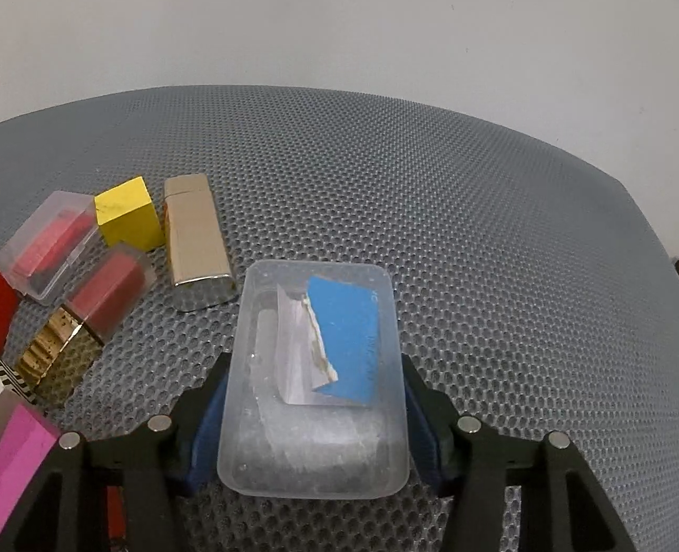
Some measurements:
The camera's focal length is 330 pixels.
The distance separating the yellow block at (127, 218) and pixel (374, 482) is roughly 18.2 centimetres.
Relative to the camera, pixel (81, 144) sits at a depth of 25.8 centimetres.
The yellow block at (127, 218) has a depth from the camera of 15.9 centimetres.
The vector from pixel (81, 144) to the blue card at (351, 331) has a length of 36.8 centimetres.
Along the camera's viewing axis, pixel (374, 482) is 8.5 centimetres out.
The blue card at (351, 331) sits 11.7 centimetres from the camera.
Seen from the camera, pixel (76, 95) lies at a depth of 35.0 centimetres.
